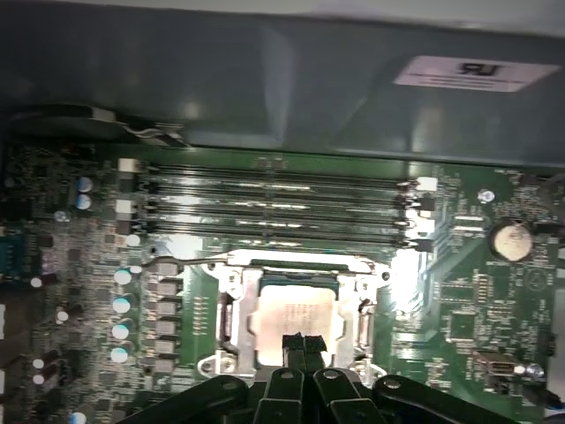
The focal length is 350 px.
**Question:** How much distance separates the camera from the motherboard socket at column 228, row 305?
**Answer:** 18.8 centimeters

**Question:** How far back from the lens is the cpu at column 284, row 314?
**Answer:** 18.4 centimeters

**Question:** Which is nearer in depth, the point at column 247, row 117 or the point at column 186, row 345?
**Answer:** the point at column 247, row 117

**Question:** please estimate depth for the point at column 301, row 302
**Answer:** 18.4 centimeters

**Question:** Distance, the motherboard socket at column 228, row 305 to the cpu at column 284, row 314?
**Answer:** 3.1 centimeters

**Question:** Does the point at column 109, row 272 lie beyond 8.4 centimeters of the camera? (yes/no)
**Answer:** yes

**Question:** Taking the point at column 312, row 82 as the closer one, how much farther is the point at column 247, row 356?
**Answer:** 9.4 centimeters

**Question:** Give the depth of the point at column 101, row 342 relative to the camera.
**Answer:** 19.1 centimeters

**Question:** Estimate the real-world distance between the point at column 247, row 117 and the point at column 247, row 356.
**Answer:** 12.3 centimeters

